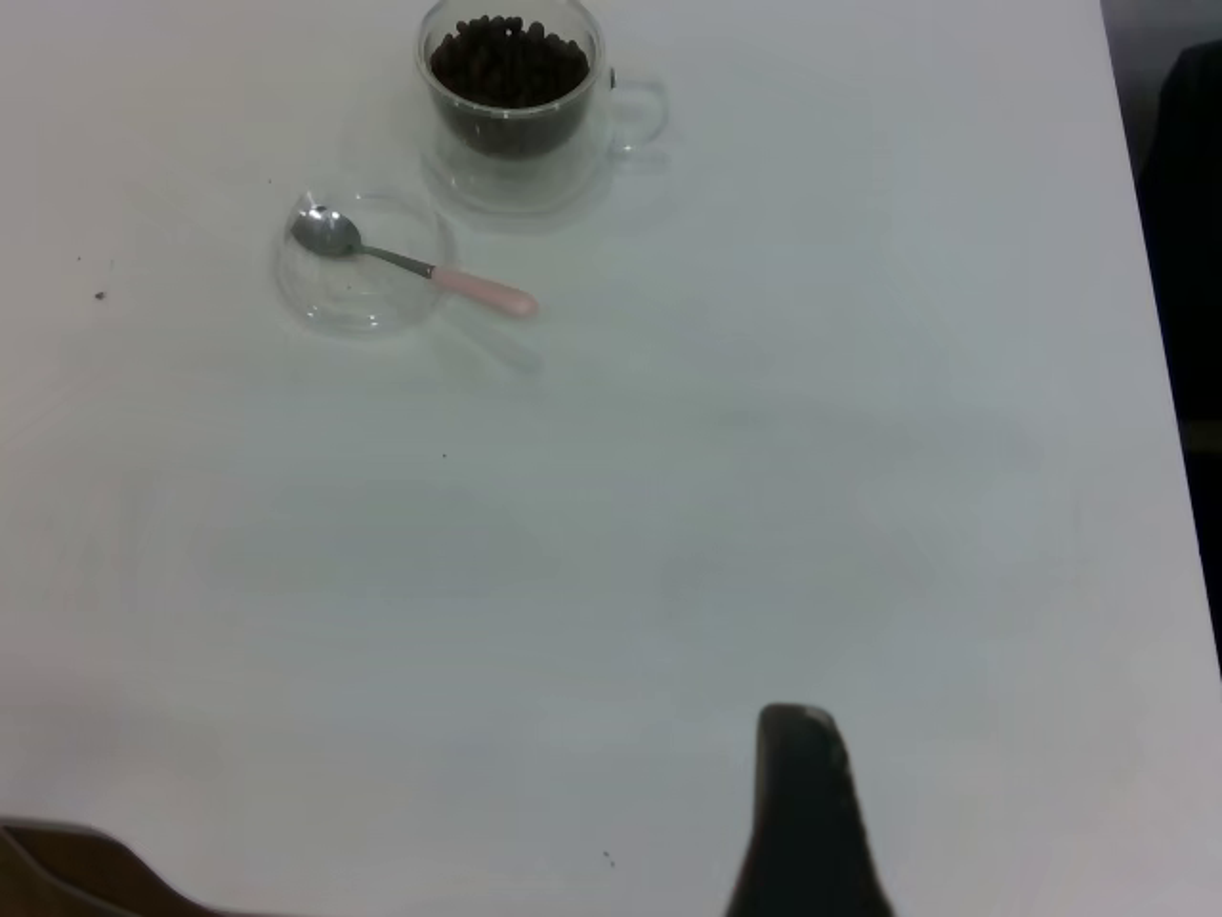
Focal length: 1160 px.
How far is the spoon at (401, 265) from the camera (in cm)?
58.5
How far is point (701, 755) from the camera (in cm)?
46.3
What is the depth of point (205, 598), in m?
0.483
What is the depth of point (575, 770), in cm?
45.7
